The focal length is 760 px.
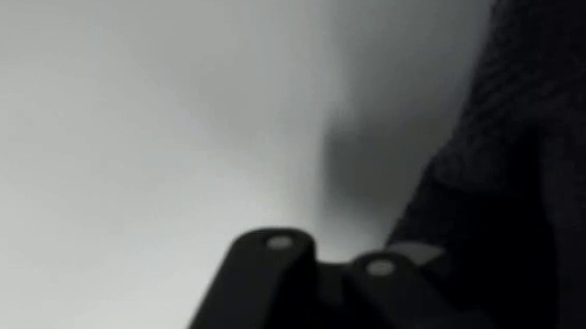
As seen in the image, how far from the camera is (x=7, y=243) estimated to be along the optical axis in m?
0.21

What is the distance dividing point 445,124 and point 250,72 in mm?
51

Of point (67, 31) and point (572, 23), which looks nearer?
point (572, 23)

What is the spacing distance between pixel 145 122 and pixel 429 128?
0.07 meters

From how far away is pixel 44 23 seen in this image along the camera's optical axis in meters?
0.20

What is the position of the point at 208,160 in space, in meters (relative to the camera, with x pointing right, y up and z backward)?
(-0.021, 0.001, -0.200)

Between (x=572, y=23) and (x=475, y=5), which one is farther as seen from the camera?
(x=475, y=5)

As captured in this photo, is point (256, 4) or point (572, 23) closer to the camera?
point (572, 23)

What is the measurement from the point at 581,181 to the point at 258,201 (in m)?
0.09

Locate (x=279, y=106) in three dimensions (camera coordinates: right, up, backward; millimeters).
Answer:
(-3, 15, -195)

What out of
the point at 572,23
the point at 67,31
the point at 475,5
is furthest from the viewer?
the point at 67,31

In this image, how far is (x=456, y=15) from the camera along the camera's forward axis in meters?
0.18

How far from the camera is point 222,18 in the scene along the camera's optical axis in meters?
0.19

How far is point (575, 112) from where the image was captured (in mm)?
128

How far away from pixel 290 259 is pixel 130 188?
0.09 meters

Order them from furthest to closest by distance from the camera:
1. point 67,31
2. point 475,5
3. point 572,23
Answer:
point 67,31, point 475,5, point 572,23

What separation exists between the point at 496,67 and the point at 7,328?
147mm

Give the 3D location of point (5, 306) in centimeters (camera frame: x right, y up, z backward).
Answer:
(-7.2, -3.6, -21.5)

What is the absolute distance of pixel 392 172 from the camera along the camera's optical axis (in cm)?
19.1

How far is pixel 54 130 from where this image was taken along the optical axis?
0.677ft

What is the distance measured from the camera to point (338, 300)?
0.13 meters

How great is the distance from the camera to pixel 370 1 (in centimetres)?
18.7

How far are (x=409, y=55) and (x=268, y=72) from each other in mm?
36
